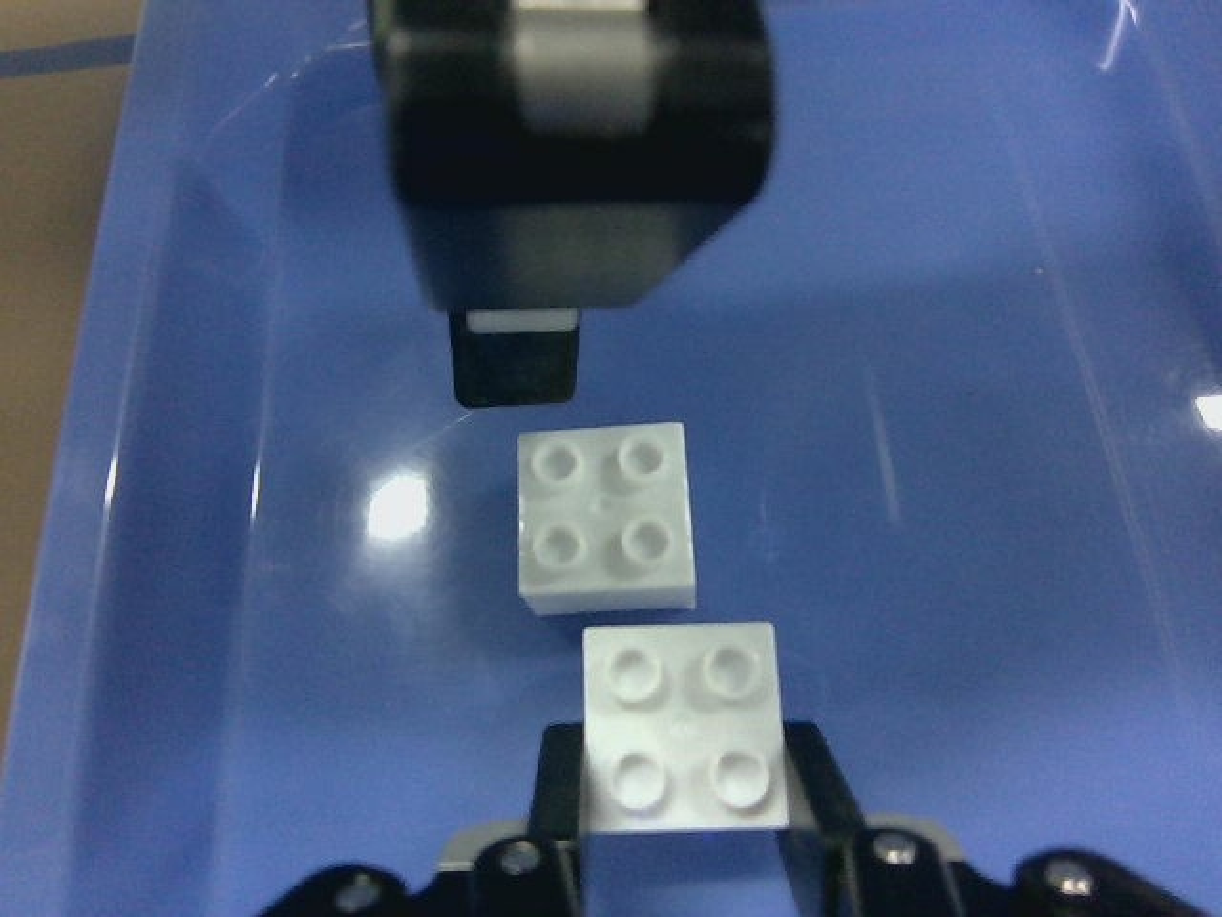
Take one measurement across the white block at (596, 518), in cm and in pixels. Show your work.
Actual size ≈ 3.1 cm
Opposite edges: (520, 522), (688, 514)
Apparent size = √((688 − 520)² + (522 − 514)²) = 168 px
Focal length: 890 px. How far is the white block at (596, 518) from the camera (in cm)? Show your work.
Distance from the camera = focal length × actual size / apparent size = 890 × 3.1 / 168 = 16.4 cm
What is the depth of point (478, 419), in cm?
19.5
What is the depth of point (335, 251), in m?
0.21
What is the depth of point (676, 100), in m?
0.06
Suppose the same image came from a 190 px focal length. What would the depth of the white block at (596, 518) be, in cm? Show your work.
Distance from the camera = focal length × actual size / apparent size = 190 × 3.1 / 168 = 3.5 cm
